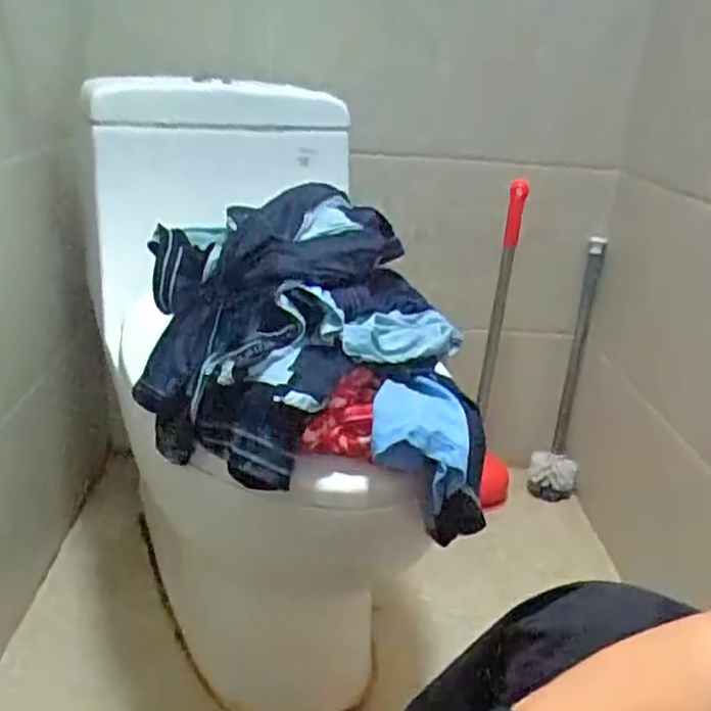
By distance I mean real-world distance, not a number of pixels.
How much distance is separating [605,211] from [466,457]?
2.383 ft

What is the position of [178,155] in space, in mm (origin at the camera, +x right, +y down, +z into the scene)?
(-248, -280, 1046)

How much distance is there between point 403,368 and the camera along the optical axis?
68.1 cm

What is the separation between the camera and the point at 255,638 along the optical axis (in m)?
0.905

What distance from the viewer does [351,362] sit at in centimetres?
62.5

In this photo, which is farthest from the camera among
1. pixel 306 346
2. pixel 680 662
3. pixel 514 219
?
pixel 514 219

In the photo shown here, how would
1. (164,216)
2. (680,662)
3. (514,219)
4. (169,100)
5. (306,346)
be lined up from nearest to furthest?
1. (680,662)
2. (306,346)
3. (169,100)
4. (514,219)
5. (164,216)

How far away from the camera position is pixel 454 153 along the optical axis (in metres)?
1.212

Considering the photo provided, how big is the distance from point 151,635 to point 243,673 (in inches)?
5.96

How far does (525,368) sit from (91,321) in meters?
0.747

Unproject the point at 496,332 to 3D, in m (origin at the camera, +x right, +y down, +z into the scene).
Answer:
(0.240, -0.039, 1.267)

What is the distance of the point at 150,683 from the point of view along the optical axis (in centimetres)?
95.4

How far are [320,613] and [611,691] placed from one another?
57.8 centimetres

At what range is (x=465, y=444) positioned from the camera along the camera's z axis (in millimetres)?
621

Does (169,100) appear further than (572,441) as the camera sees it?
No

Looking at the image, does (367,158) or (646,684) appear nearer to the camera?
(646,684)

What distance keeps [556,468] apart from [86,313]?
82.0 cm

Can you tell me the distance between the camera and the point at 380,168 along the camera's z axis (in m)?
1.297

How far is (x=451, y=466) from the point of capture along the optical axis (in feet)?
1.969

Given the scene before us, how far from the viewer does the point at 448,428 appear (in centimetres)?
62.9

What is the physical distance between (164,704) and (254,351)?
0.564 m

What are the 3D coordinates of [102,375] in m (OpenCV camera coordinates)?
(-0.371, 0.029, 1.097)
